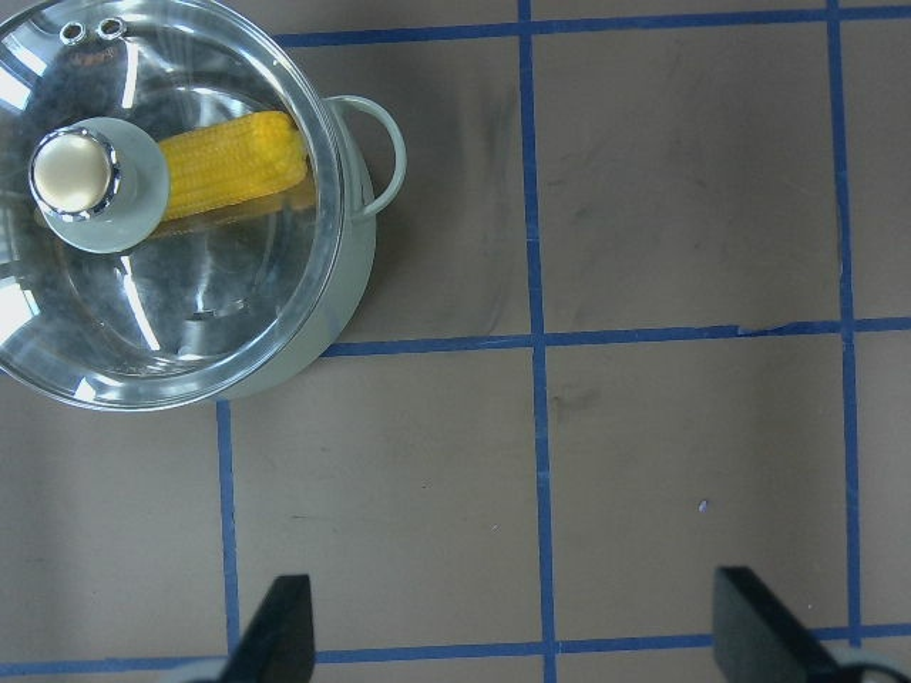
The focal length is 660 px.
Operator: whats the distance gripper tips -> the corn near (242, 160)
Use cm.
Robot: 33.4
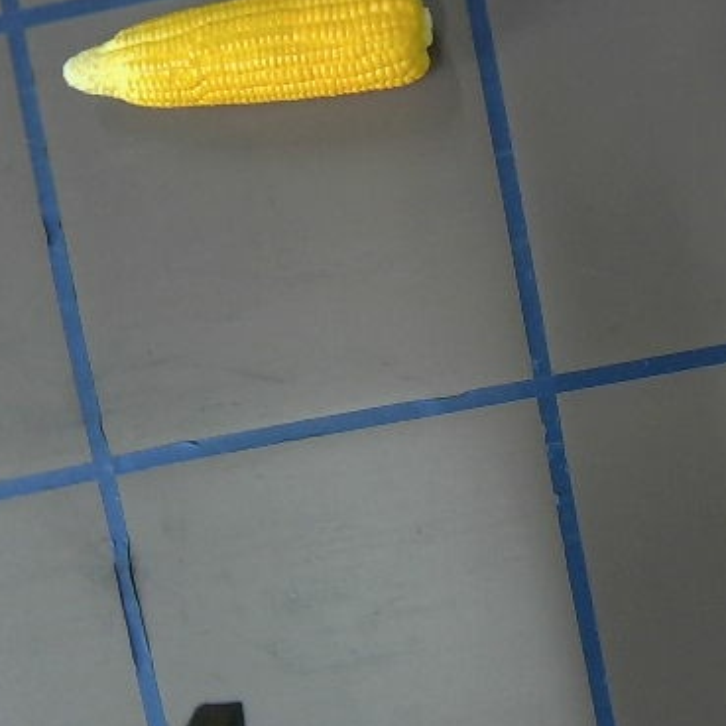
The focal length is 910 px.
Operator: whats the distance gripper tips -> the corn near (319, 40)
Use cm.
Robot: 35.1
